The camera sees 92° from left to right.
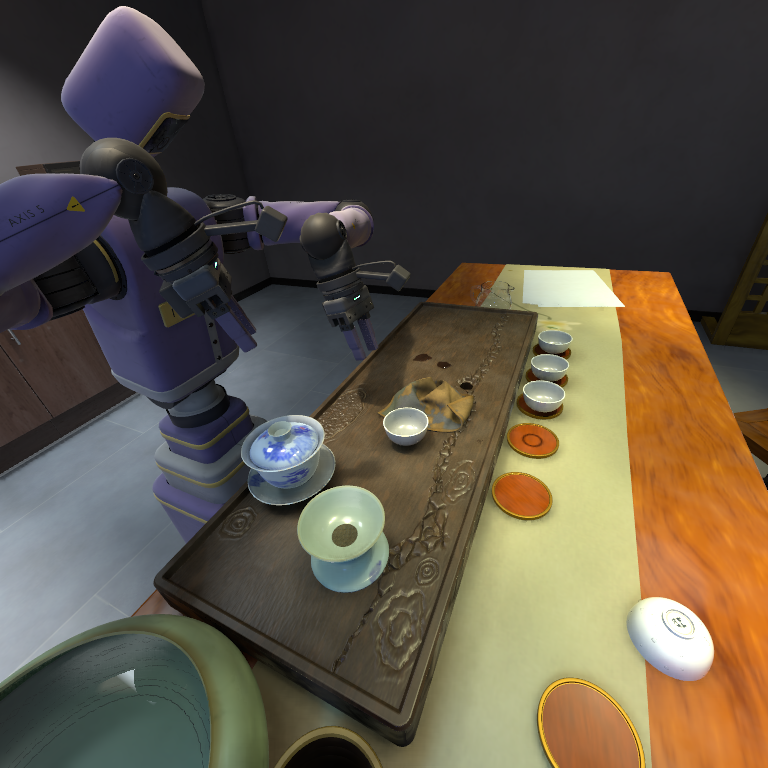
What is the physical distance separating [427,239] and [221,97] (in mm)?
1950

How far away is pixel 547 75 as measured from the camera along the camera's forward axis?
2052 mm

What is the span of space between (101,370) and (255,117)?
2274mm

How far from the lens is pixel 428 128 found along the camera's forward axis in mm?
2431

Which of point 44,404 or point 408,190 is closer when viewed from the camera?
point 44,404

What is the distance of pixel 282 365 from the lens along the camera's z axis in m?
2.322

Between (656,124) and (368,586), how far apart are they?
2681 millimetres

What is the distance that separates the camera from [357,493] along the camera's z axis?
40.9cm

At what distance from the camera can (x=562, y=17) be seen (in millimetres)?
1912

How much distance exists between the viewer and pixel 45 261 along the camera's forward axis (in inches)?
11.64

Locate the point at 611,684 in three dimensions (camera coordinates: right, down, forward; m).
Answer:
(0.199, 0.263, 0.325)

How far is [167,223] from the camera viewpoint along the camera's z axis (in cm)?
33.6

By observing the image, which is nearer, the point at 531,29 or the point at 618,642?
the point at 618,642

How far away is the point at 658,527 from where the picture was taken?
444mm

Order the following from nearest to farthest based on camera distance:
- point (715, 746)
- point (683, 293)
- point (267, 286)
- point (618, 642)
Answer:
point (715, 746) → point (618, 642) → point (683, 293) → point (267, 286)

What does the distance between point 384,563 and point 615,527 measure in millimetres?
284

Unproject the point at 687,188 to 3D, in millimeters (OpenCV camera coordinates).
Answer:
(1677, -1080, 2053)

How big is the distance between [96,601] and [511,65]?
3.101 metres

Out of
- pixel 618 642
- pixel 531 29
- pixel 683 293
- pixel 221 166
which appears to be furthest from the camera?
pixel 221 166

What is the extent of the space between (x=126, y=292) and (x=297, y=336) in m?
2.146

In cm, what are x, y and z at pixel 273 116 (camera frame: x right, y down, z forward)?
(-84.1, -203.5, 282.7)

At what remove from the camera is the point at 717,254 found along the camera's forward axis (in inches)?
84.53
